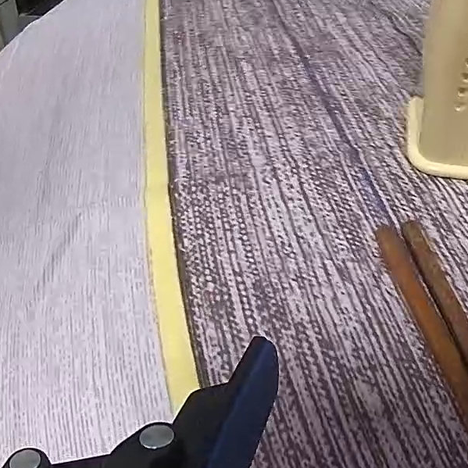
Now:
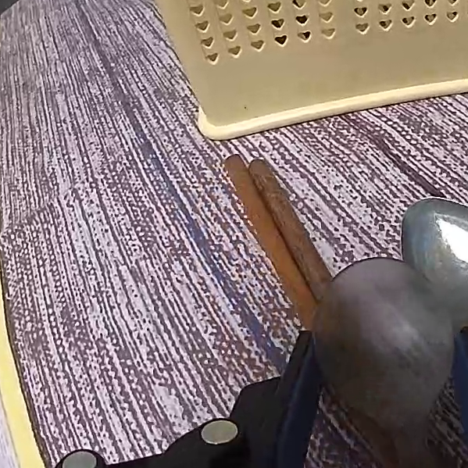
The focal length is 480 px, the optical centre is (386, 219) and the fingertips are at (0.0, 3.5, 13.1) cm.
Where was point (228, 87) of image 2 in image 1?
[459, 133]
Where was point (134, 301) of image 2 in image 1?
[341, 297]
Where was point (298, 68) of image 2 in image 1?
out of view
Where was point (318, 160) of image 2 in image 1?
out of view
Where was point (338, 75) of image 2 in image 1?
out of view
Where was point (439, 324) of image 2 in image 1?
out of view
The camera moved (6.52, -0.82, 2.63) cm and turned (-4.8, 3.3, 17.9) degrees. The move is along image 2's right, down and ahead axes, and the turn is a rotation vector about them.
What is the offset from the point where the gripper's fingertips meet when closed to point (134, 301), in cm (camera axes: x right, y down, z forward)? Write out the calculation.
Same point in image 1: (341, 297)
Lens distortion: too large to triangulate
Estimated depth ≈ 14.2 cm
Right of the camera ≈ -8.4 cm
Down from the camera ≈ 2.7 cm
From the fingertips = (right, down, depth) − fingertips = (-8.4, 2.7, 14.2) − (0.0, 3.5, 13.1) = (-8.4, -0.8, 1.1) cm
Between the fingers? no
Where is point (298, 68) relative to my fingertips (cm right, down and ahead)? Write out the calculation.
Same point in image 1: out of view, so can't triangulate
Estimated depth ≈ 17.5 cm
Right of the camera ≈ -3.4 cm
Down from the camera ≈ -5.8 cm
From the fingertips = (right, down, depth) − fingertips = (-3.4, -5.8, 17.5) − (0.0, 3.5, 13.1) = (-3.4, -9.3, 4.4) cm
Between the fingers? no
